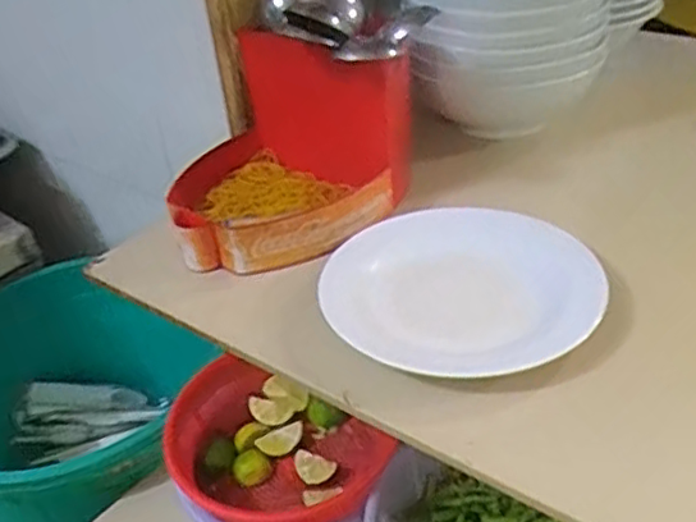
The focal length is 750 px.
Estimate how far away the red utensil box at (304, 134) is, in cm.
61.7
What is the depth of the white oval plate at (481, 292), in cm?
52.7
